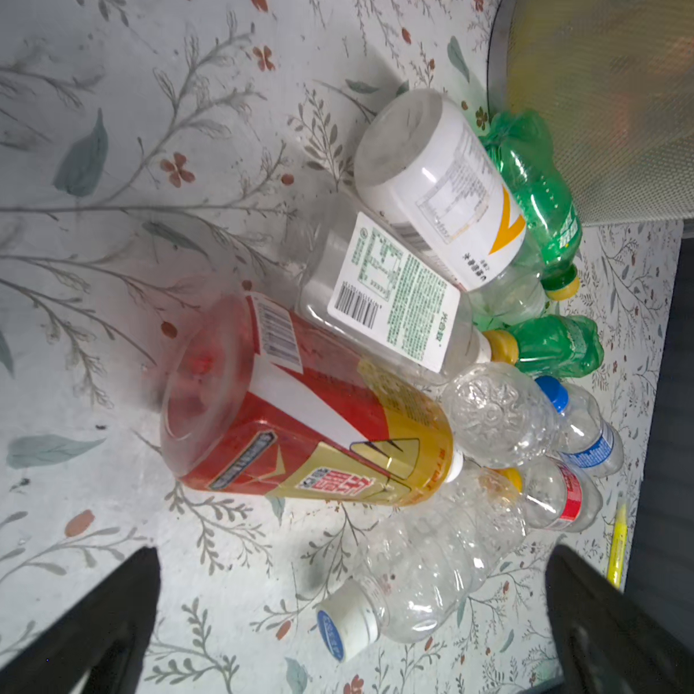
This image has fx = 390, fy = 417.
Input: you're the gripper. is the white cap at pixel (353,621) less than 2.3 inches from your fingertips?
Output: no
